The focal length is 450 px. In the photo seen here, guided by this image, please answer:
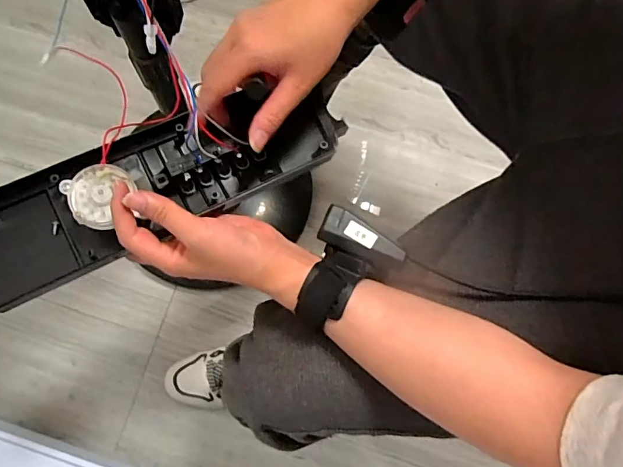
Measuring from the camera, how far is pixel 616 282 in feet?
1.140

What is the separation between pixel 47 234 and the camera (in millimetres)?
358

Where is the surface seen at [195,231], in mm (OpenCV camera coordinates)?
(-84, -1, 318)

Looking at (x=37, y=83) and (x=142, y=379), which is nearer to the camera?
(x=142, y=379)

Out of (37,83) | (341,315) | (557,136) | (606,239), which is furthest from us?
(37,83)

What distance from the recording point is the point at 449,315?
32.7 centimetres

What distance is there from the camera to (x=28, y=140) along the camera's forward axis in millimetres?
900

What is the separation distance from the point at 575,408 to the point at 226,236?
0.241m

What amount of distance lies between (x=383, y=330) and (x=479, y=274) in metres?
0.112

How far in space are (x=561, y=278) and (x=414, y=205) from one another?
1.854 ft

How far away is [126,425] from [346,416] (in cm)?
63.3

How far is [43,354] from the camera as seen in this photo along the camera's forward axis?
2.683 ft

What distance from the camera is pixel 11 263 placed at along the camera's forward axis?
1.124 ft

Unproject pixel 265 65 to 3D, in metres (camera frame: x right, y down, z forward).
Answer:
(-0.034, -0.122, 0.322)

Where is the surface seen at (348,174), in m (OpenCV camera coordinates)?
(0.077, -0.123, 0.944)

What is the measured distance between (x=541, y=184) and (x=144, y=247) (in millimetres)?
331

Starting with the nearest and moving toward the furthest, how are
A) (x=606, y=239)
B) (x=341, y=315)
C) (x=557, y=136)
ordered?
1. (x=341, y=315)
2. (x=606, y=239)
3. (x=557, y=136)

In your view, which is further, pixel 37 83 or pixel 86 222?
pixel 37 83

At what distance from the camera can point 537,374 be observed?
29.1cm

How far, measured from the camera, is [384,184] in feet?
3.091

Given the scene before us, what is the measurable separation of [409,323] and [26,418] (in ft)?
2.641

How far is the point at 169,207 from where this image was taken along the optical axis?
0.322 metres

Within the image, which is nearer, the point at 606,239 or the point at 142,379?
the point at 606,239
